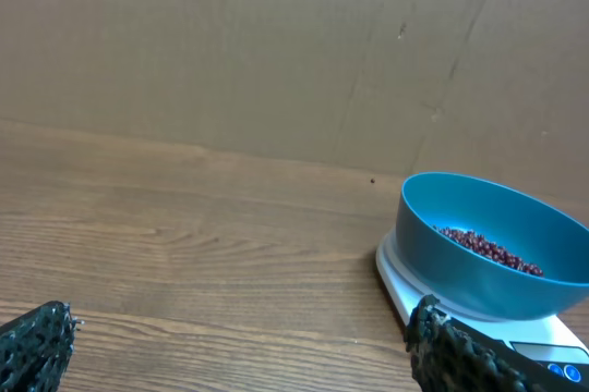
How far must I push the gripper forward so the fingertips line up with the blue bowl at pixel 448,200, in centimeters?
28.2
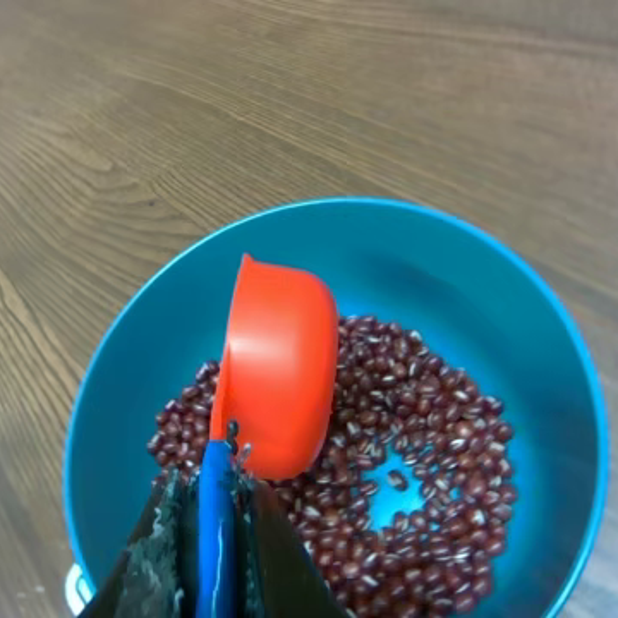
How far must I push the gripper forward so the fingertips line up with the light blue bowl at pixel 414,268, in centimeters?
13.4
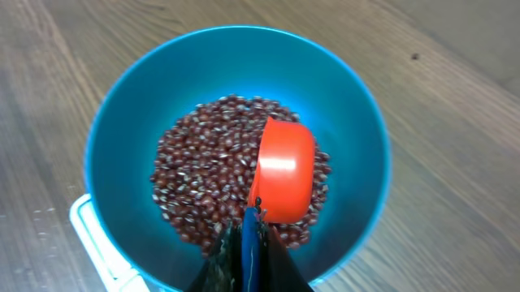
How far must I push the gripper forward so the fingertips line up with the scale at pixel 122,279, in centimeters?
6.1
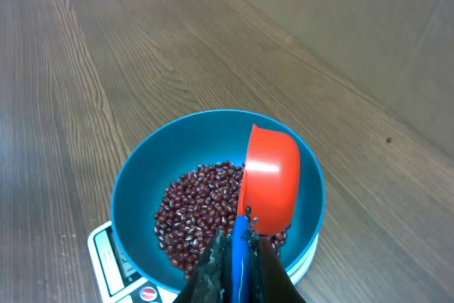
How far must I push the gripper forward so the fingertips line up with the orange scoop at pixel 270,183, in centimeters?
4.6
